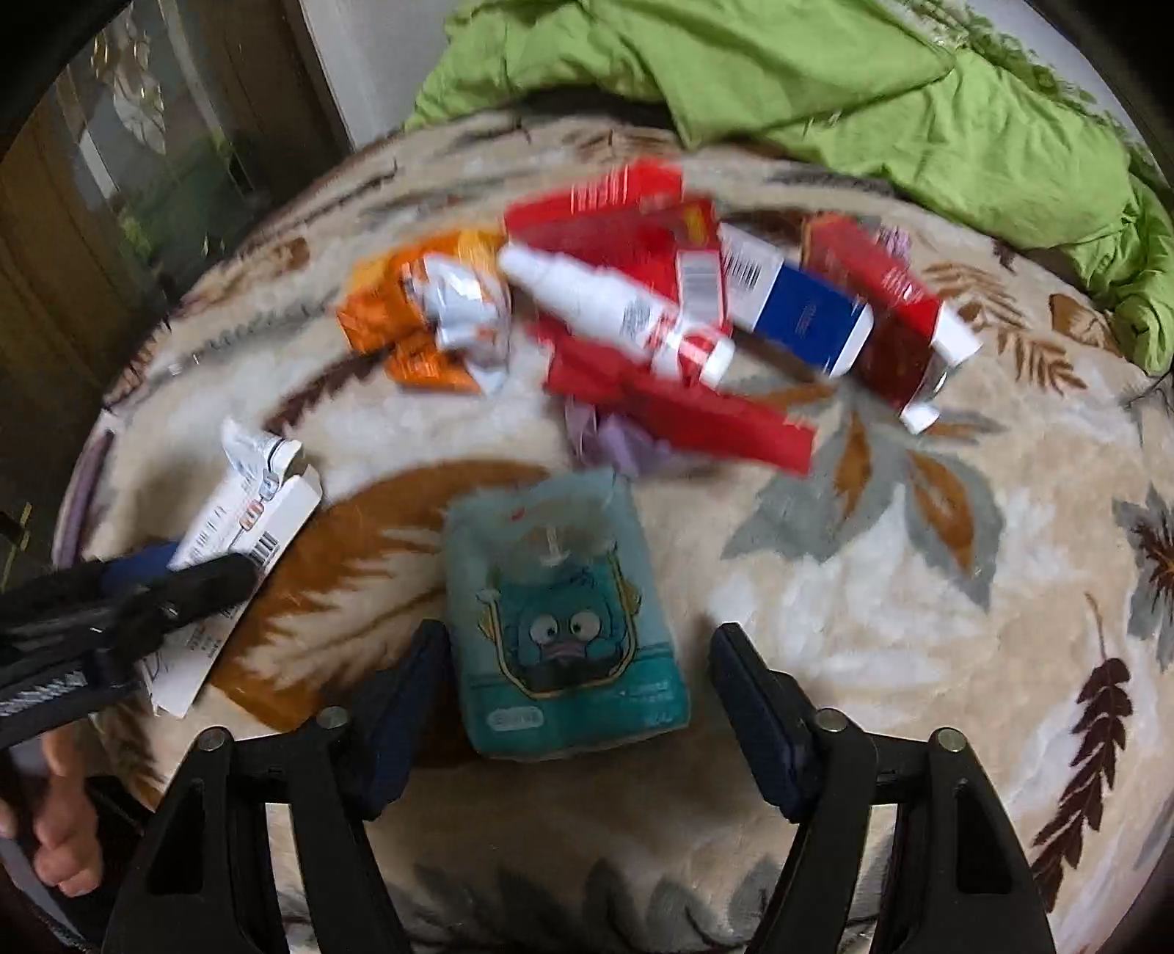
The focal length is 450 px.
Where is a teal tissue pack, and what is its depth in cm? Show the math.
Location: (564, 657)
Edge pixels: (451, 637), (656, 596)
Span in the image = sqrt((656 - 451)^2 + (637 - 596)^2) = 209 px
Real span: about 5.3 cm
Depth = focal length * real span / span in the image = 450 * 5.3 / 209 = 11.4 cm
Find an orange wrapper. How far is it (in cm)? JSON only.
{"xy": [381, 316], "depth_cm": 16.2}
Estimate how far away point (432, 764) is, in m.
0.110
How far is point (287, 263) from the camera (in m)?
0.298
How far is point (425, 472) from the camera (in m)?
0.163
